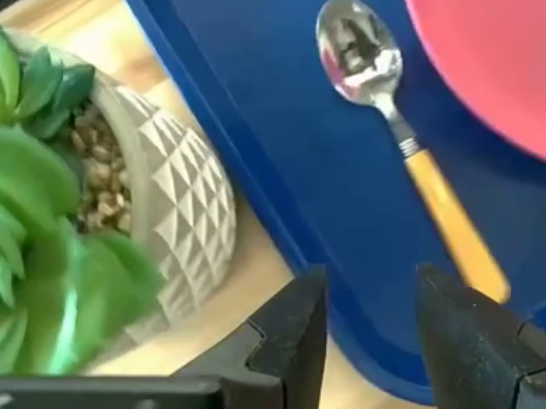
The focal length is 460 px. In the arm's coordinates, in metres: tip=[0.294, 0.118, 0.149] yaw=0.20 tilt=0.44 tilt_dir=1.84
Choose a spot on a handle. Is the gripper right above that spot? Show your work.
Handle: at (476, 264)
Where the gripper would land: (362, 265)
Offset right in the image ~ 0.065 m
Offset up in the image ~ 0.001 m
Image right, in the arm's axes = (cos(yaw), sin(yaw)) = (cos(0.20), sin(0.20)) = (0.980, 0.199)
Image up, in the arm's axes = (-sin(yaw), cos(yaw)) = (-0.199, 0.980)
Move = offset right * image right + offset up * image up = 0.065 * (0.980, 0.199) + 0.001 * (-0.199, 0.980) = (0.064, 0.014) m
New position = tip + move = (0.294, 0.118) + (0.064, 0.014) = (0.358, 0.132) m
Distance to move = sqrt(0.064**2 + 0.014**2) = 0.066 m
Lined up (within 0.02 m)? 0.066 >= 0.02, so no
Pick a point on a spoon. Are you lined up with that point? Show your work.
Spoon: at (361, 58)
Where the gripper would land: (362, 265)
Offset right in the image ~ 0.000 m
Offset up in the image ~ 0.117 m
Image right, in the arm's axes = (cos(yaw), sin(yaw)) = (cos(0.20), sin(0.20)) = (0.980, 0.199)
Image up, in the arm's axes = (-sin(yaw), cos(yaw)) = (-0.199, 0.980)
Move = offset right * image right + offset up * image up = 0.000 * (0.980, 0.199) + 0.117 * (-0.199, 0.980) = (-0.023, 0.115) m
New position = tip + move = (0.294, 0.118) + (-0.023, 0.115) = (0.271, 0.233) m
Distance to move = sqrt((-0.023)**2 + 0.115**2) = 0.117 m
Lined up (within 0.02 m)? 0.117 >= 0.02, so no
